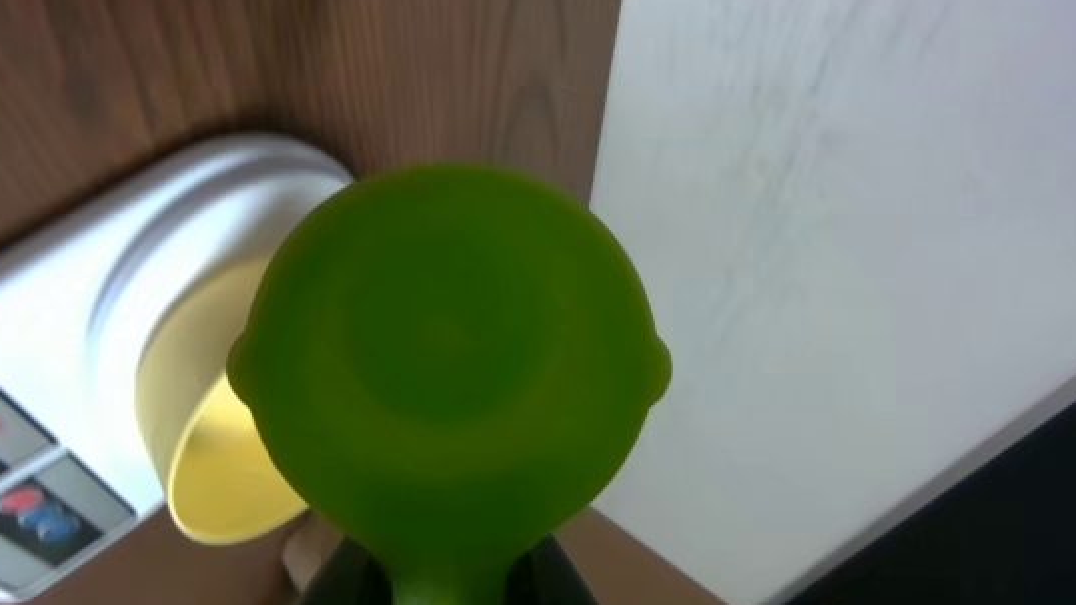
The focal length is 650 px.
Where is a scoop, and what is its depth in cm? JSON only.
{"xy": [452, 360], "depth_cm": 7.2}
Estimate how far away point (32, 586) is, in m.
0.281
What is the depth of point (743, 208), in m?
0.480
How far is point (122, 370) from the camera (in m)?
0.229
